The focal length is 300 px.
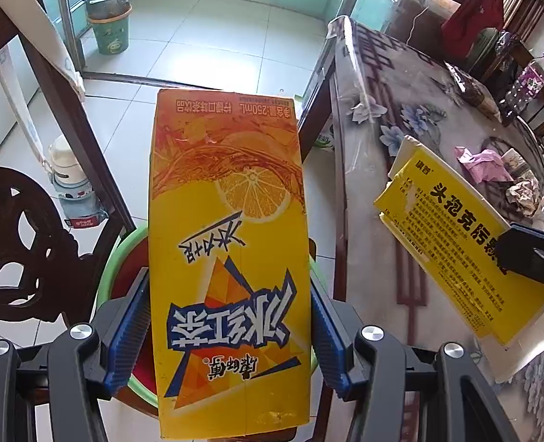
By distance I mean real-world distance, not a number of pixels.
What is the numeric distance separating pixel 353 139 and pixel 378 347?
34.4 centimetres

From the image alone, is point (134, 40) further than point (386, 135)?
Yes

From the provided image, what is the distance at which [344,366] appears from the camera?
0.074 metres

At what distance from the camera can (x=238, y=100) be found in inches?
4.13

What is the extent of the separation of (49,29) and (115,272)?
0.271 meters

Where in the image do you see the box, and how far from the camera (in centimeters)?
(463, 244), 12.0 centimeters

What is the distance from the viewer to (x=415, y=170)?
136 millimetres

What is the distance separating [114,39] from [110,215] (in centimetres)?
140.9

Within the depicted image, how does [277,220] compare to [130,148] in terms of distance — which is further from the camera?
[130,148]

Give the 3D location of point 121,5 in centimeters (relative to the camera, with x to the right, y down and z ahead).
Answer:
(-76.1, -115.2, 110.2)

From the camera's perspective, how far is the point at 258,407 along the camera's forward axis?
8.9 centimetres

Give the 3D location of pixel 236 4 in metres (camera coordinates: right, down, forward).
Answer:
(-0.228, -1.770, 1.928)

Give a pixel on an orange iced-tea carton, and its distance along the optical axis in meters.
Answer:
(228,254), 0.096 meters

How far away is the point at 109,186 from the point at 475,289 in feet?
1.528

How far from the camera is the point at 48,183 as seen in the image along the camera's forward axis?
926mm

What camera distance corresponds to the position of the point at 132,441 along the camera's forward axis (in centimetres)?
65.3

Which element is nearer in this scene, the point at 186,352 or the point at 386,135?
the point at 186,352

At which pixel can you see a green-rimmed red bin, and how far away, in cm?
(117,263), 27.8 cm

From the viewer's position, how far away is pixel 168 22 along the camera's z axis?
159.7 cm

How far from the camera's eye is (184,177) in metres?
0.095
